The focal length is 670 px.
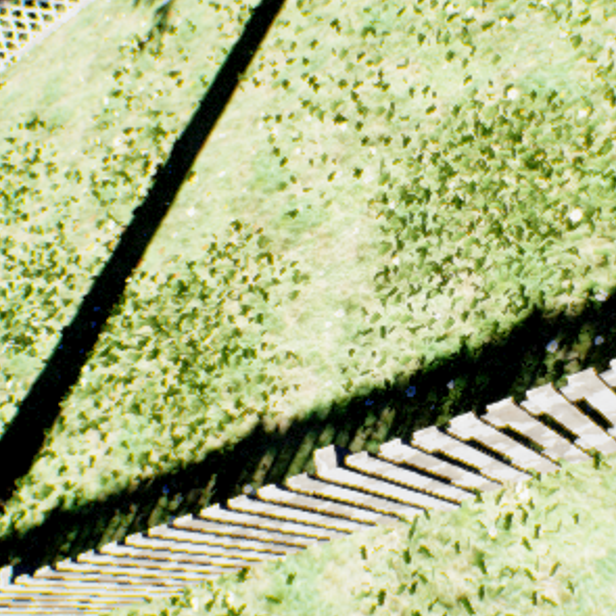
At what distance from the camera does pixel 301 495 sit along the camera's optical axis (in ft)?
12.0

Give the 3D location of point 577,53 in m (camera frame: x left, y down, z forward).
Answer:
(-2.15, -2.03, 5.02)

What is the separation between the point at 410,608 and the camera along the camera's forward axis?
4.25 metres

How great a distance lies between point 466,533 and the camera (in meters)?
4.19

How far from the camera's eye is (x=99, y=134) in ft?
31.6

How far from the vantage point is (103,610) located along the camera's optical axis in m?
5.69

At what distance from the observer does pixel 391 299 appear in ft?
17.5

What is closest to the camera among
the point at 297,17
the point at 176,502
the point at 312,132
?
the point at 176,502

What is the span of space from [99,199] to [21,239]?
60.4 inches

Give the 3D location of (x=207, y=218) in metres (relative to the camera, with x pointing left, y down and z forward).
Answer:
(0.97, -0.94, 7.36)

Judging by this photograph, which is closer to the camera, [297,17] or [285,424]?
[285,424]

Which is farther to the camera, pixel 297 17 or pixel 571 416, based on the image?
pixel 297 17

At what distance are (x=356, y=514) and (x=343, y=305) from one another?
2.00 metres

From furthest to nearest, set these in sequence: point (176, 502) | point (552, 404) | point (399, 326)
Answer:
point (176, 502) → point (399, 326) → point (552, 404)

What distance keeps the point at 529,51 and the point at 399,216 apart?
178cm

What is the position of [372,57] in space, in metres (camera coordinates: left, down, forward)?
(-0.69, -2.50, 6.70)

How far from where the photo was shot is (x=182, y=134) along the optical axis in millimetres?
8342

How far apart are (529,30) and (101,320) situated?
17.3 feet

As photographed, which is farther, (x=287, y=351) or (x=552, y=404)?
(x=287, y=351)

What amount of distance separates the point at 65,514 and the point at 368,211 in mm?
4029

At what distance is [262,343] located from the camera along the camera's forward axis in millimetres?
6027

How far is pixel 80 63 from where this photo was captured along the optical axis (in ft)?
36.0

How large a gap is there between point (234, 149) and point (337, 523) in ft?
15.1
